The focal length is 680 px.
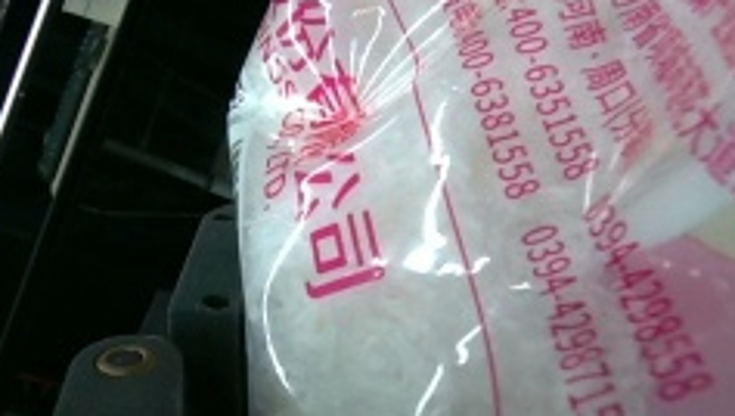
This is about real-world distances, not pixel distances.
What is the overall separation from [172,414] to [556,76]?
53mm

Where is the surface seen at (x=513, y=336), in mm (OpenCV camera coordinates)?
(14, 12, 65)

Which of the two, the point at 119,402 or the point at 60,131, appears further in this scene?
the point at 60,131

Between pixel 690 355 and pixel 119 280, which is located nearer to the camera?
pixel 690 355

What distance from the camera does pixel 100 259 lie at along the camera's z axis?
5.578 ft

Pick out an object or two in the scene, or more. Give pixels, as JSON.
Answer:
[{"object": "bag", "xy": [593, 271]}]

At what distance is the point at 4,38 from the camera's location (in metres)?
1.510

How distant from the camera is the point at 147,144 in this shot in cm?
166.5

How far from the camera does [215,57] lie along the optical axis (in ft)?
5.628

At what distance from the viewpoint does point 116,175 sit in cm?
158.3

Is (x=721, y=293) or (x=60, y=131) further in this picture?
(x=60, y=131)

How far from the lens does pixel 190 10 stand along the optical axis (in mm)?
1677

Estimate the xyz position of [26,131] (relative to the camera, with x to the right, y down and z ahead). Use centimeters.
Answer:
(-80.9, -18.0, 155.4)

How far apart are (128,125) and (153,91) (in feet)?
0.344

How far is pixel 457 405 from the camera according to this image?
65 mm

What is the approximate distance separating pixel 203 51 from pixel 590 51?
1725mm

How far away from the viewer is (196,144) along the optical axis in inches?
67.54

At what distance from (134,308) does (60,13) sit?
760mm
